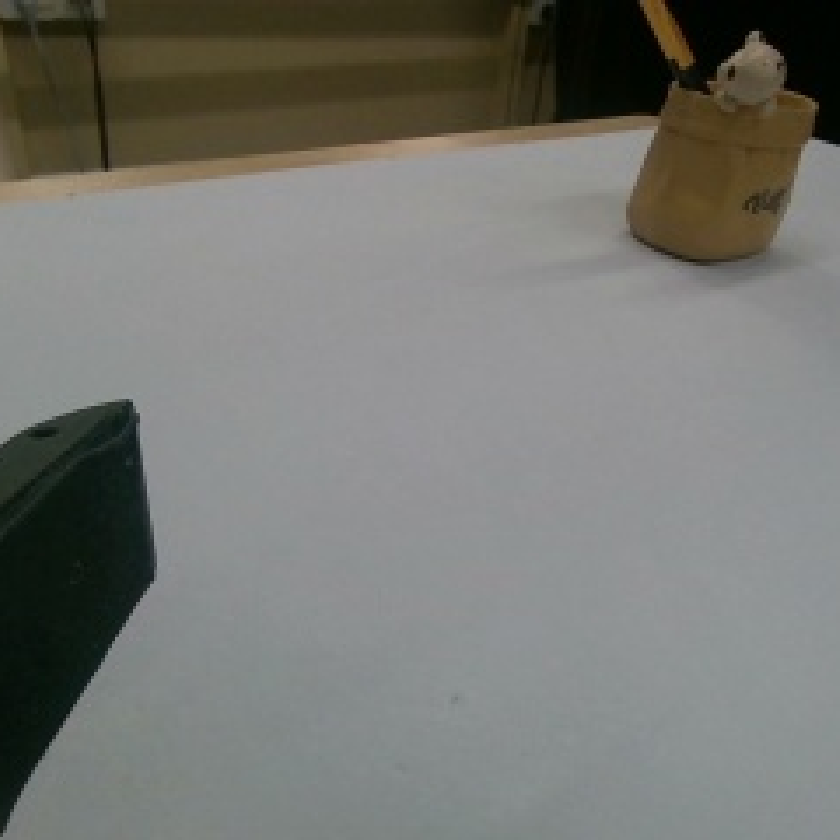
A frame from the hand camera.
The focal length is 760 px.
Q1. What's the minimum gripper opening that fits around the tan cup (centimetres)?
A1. 7.2

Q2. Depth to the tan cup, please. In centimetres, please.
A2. 37.0

